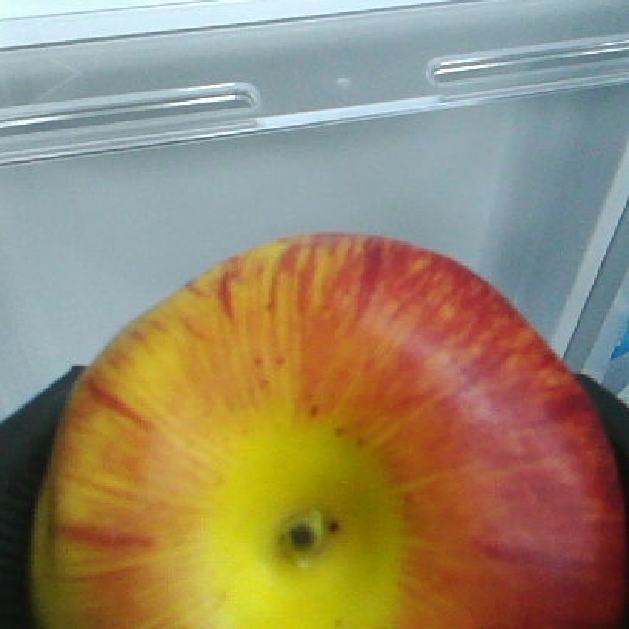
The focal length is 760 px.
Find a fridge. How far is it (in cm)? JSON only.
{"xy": [108, 91], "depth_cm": 23.9}
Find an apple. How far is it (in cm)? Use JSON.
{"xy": [332, 437], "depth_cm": 8.2}
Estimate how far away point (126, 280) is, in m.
0.385
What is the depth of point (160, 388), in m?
0.085
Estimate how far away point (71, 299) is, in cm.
36.9
